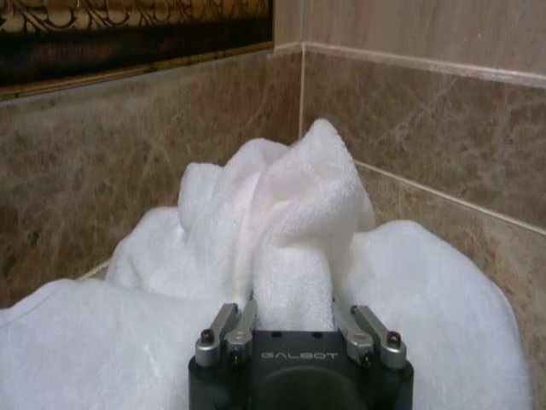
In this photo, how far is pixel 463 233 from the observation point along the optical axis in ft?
0.955

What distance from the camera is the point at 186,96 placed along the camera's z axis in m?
0.255

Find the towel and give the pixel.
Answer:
[294, 206]

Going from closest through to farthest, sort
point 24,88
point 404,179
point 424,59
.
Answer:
point 24,88 → point 424,59 → point 404,179

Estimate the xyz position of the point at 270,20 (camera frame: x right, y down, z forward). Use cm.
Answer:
(-1.1, -16.6, 32.8)

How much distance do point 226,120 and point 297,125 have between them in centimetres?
15.4

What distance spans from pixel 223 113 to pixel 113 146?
116 mm

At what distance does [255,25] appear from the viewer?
31.1 cm

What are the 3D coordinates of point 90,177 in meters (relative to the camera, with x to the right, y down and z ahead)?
(-0.142, -0.017, 0.204)

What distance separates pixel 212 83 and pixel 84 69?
0.111 meters

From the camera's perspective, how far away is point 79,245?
0.210m

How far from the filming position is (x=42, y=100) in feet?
0.565

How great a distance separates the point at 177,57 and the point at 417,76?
0.878 feet

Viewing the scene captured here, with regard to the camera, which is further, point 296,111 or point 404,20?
point 296,111

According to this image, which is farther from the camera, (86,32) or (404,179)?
(404,179)

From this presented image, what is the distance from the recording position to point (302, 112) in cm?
42.8

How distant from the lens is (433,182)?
1.139 feet

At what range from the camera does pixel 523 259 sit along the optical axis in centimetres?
26.6
